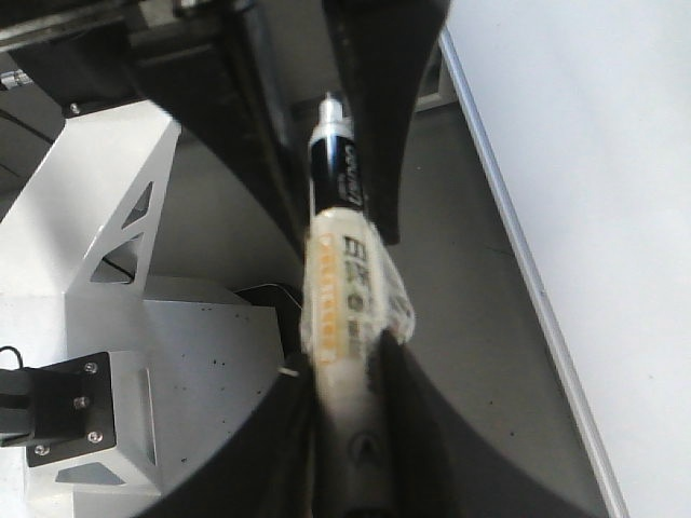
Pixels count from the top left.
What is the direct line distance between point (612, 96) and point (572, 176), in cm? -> Best guess: 6.8 centimeters.
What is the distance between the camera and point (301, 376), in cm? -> It's 9.9 centimeters away.
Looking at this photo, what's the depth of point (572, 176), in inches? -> About 17.3 inches.
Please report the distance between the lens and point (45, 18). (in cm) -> It's about 11.5 centimeters away.
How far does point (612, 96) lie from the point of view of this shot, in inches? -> 15.8 inches or so.
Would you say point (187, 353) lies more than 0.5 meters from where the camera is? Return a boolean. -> true
